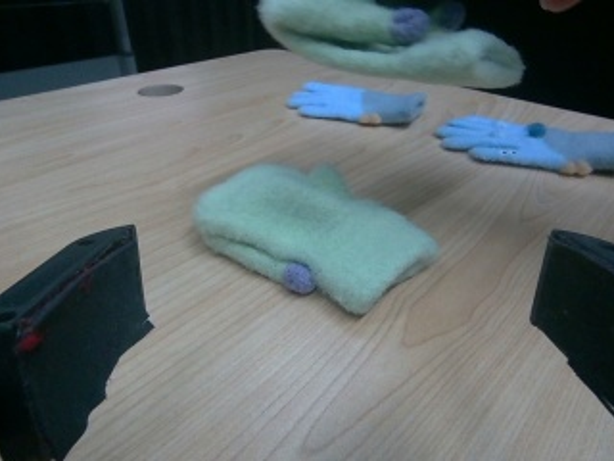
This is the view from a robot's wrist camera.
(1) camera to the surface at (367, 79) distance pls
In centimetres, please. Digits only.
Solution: 50.4
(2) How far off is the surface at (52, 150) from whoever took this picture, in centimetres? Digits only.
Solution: 32.1
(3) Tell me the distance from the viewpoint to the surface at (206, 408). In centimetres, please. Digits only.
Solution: 14.2
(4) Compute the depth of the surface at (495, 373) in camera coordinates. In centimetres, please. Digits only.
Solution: 15.6
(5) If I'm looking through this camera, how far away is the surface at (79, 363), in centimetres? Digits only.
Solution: 6.8
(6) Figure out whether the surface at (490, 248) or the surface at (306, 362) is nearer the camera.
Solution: surface at (306, 362)
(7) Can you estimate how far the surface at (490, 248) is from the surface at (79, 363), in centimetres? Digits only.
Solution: 20.5
